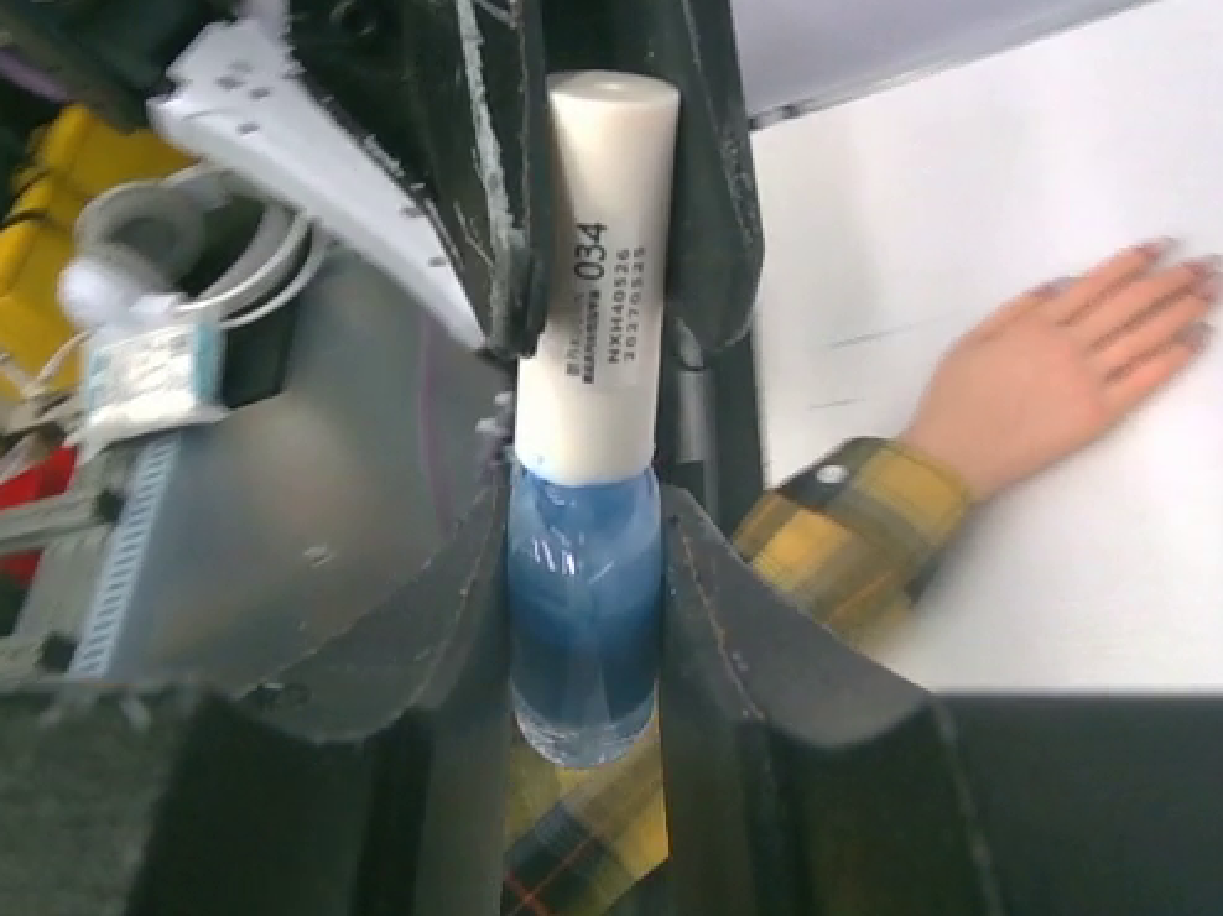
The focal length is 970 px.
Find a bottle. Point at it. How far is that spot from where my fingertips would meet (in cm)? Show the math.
Where the fingertips would meet: at (587, 512), depth ≈ 14.9 cm
Bottle: at (585, 560), depth ≈ 11.6 cm
Forward = object depth − fingertip depth = 11.6 − 14.9 = -3.3 cm
Right of the fingertips ≈ 0.0 cm
Down from the fingertips ≈ 0.2 cm
Distance = √(forward² + right² + down²) = √((-3.3)² + 0.0² + 0.2²) = 3.3 cm
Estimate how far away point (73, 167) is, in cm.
234.9
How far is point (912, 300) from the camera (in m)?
0.566
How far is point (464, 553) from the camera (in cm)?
11.4
